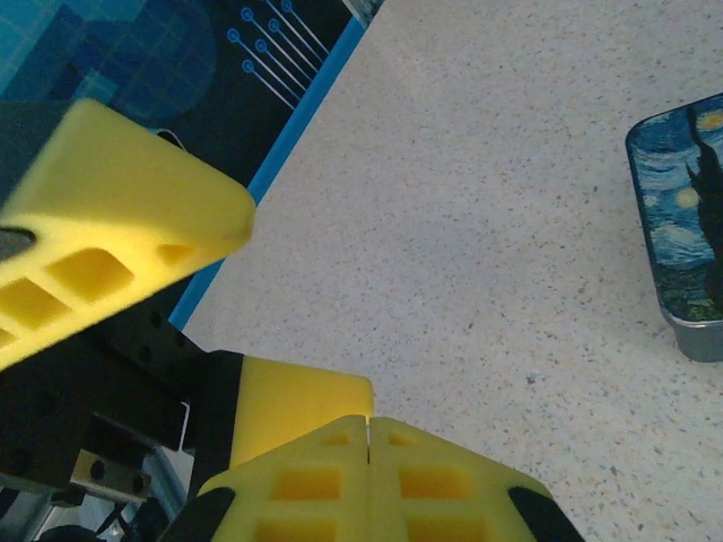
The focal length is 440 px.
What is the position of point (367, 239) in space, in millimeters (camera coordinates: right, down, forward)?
(5, -38, 468)

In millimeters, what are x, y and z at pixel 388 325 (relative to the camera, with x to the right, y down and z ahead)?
(23, 46, 404)

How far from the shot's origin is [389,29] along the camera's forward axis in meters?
0.624

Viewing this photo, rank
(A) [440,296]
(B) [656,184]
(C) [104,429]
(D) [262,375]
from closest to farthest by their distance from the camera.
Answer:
(C) [104,429], (D) [262,375], (B) [656,184], (A) [440,296]

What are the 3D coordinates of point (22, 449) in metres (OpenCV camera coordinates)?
(-0.086, 0.044, 0.111)

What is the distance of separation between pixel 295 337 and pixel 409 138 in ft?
0.830

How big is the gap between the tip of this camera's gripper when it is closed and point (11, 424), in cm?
9.1

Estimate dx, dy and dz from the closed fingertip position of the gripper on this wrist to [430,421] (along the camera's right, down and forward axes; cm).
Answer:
(5.1, 7.8, 24.7)

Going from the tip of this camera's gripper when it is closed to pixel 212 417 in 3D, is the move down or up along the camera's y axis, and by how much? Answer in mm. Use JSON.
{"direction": "down", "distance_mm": 21}

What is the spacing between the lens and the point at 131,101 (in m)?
0.566

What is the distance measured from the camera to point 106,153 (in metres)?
0.079

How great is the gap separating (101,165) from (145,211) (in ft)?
0.038

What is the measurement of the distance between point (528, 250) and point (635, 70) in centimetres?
17.5

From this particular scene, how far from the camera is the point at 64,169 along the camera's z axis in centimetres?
7.2

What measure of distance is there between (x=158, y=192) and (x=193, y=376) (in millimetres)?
123

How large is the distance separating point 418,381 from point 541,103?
0.275 meters

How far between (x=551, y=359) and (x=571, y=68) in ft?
0.890

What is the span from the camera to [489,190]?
1.308 feet

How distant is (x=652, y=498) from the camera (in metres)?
0.242

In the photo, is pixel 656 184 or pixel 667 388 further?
pixel 667 388

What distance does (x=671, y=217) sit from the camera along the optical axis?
226mm

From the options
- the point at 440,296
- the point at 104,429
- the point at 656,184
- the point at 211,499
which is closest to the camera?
the point at 211,499

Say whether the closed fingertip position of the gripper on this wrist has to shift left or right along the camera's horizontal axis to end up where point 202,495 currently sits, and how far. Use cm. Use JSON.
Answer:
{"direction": "left", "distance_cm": 2.4}

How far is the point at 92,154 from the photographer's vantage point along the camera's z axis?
7.7 cm

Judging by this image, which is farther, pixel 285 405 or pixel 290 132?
pixel 290 132

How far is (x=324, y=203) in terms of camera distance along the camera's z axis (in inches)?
21.27

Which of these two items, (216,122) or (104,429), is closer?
(104,429)
